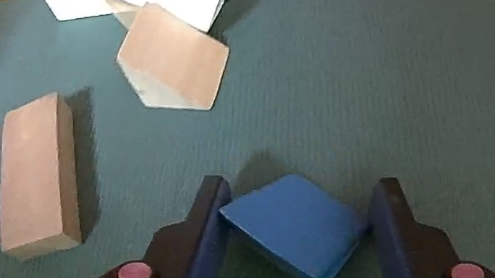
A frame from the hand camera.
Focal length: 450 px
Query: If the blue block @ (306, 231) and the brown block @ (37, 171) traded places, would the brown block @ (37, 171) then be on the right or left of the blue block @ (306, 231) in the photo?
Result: right
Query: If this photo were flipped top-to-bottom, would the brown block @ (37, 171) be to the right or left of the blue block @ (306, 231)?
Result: left
